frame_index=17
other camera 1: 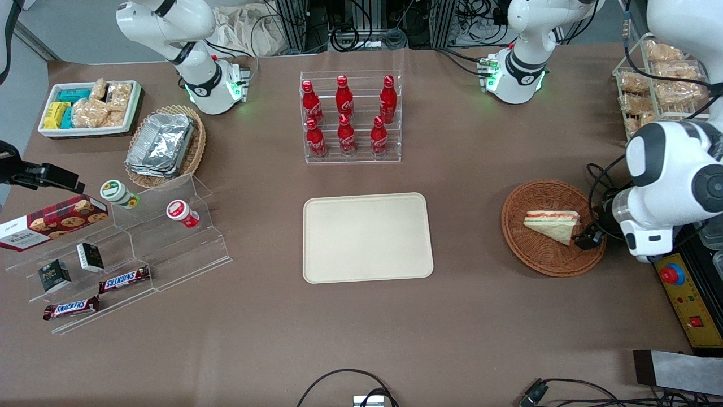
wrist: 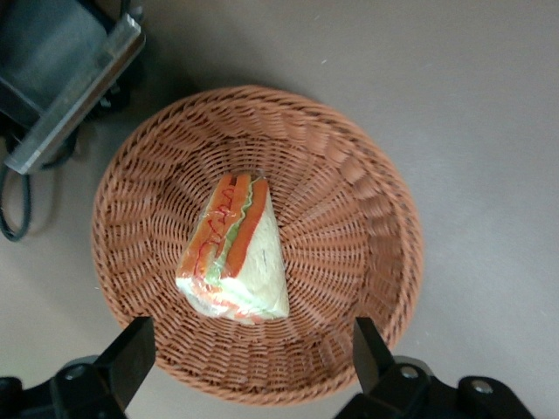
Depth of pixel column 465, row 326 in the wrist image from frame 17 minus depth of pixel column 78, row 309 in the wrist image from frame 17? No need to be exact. -6 cm.
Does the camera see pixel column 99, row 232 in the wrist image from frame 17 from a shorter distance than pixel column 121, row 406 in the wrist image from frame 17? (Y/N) N.
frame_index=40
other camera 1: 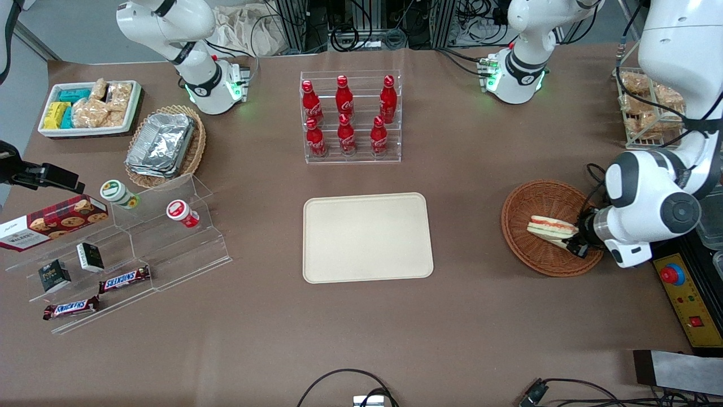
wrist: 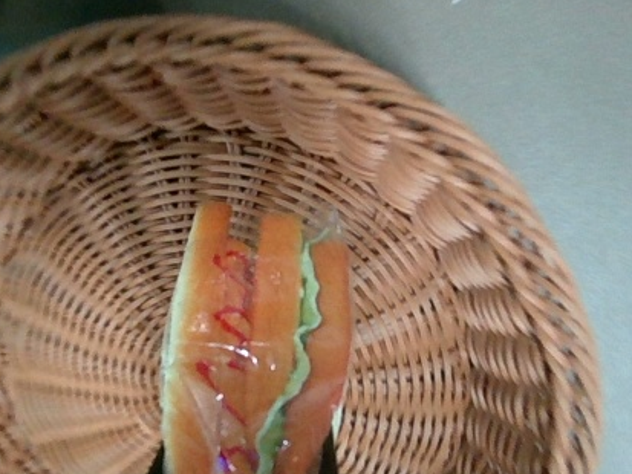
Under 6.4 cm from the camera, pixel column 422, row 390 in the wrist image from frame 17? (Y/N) N.
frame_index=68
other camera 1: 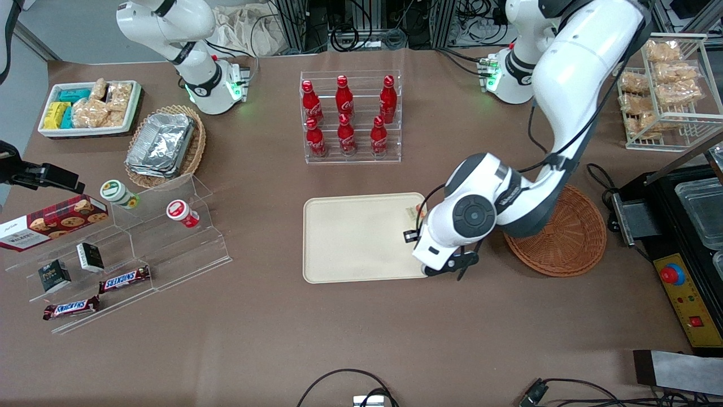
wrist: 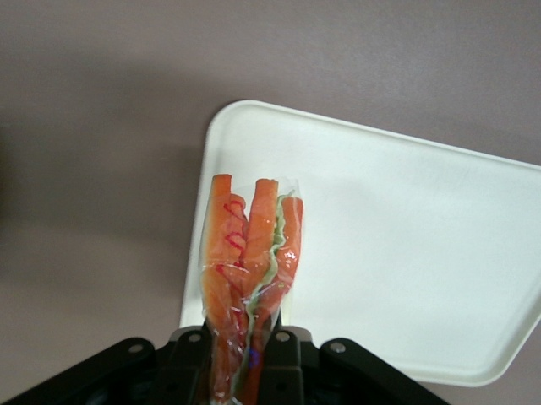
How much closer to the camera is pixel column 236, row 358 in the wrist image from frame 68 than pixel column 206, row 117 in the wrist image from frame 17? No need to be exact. 16 cm.
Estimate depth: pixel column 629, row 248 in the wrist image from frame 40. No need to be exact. 24 cm.
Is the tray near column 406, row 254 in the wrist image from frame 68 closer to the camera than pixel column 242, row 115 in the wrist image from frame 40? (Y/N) N.
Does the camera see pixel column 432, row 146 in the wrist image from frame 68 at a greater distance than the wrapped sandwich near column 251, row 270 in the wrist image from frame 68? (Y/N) Y.
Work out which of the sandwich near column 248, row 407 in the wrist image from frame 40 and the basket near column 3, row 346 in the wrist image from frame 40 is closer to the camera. The sandwich.
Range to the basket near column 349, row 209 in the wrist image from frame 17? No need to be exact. 31 cm.
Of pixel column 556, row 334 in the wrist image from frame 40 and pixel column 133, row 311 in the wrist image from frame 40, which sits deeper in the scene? Pixel column 133, row 311 in the wrist image from frame 40.
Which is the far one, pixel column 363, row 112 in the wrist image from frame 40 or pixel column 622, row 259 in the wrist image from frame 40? Pixel column 622, row 259 in the wrist image from frame 40.
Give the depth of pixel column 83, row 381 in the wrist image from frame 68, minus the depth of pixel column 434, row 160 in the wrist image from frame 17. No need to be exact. -21 cm.
